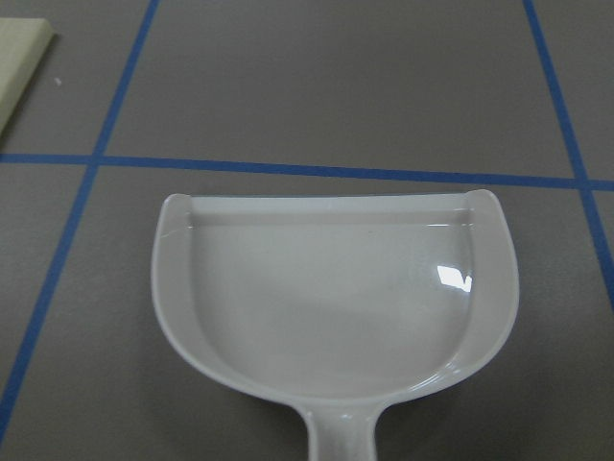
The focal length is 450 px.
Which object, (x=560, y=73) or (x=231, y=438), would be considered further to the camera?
(x=560, y=73)

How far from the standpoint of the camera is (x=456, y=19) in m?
0.449

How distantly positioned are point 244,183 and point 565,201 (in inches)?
9.83

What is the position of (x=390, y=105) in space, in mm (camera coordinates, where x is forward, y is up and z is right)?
(395, 113, 74)

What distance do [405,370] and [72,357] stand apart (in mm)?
216

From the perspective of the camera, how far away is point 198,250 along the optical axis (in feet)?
1.077

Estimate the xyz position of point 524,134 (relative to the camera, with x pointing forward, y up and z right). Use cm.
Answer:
(37.5, 8.2, 18.2)

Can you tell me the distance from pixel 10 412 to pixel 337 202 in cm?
25.8

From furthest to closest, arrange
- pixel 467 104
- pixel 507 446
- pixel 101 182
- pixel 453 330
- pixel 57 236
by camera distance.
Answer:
pixel 467 104
pixel 101 182
pixel 57 236
pixel 453 330
pixel 507 446

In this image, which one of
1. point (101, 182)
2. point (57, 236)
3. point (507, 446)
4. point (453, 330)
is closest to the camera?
point (507, 446)

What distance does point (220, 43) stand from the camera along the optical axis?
43.9 centimetres

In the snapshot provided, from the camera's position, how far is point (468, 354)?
281 millimetres

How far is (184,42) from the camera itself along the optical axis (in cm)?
44.1

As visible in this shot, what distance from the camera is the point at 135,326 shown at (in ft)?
0.992

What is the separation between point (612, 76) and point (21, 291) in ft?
1.719

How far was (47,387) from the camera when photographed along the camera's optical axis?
11.19 inches

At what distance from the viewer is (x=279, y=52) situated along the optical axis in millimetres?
430

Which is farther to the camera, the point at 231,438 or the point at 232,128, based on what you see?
the point at 232,128

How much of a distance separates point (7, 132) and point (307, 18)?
11.84 inches

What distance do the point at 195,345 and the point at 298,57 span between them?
0.283m

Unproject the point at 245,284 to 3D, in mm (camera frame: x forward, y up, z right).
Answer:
(314, -36, -44)

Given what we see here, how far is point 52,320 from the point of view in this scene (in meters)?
0.306

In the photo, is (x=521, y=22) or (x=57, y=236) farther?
(x=521, y=22)
